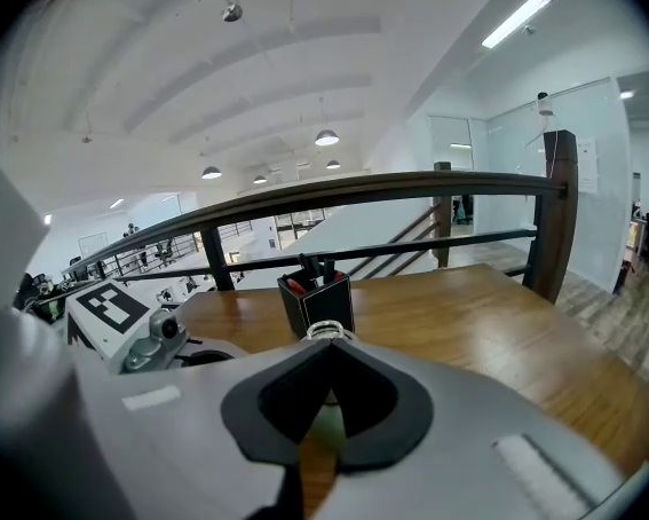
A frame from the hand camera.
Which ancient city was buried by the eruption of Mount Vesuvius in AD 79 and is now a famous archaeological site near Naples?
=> Pompeii
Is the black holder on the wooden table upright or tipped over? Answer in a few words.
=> It's upright
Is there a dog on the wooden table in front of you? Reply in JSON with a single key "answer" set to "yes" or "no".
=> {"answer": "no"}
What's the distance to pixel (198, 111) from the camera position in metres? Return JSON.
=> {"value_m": 2.47}
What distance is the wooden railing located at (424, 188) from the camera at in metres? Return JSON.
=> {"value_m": 0.44}
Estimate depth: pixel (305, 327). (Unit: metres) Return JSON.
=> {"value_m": 0.24}
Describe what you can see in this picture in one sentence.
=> A gripper is held over a wooden table with a black holder of pen-like items and a device bearing a black-and-white square marker, beside a railing in a bright white indoor space with hanging lamps.
